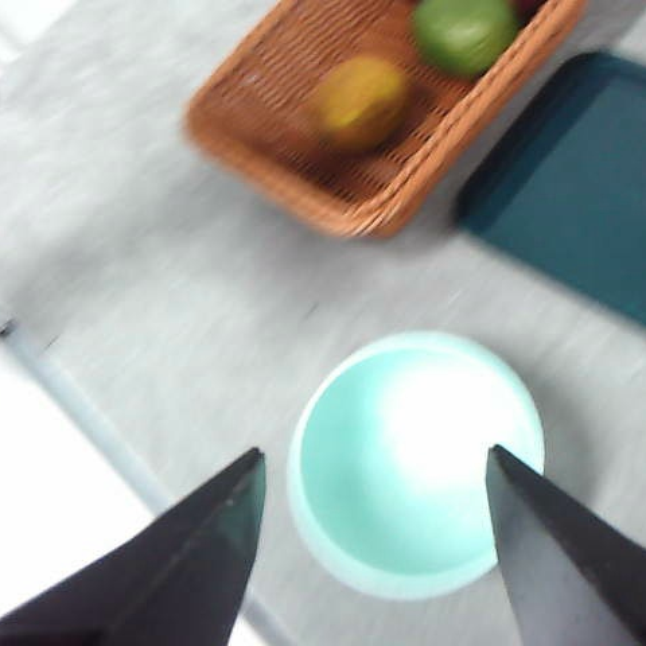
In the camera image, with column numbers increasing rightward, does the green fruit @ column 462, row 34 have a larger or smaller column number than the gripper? larger
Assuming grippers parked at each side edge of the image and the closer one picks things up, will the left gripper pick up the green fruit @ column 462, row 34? no
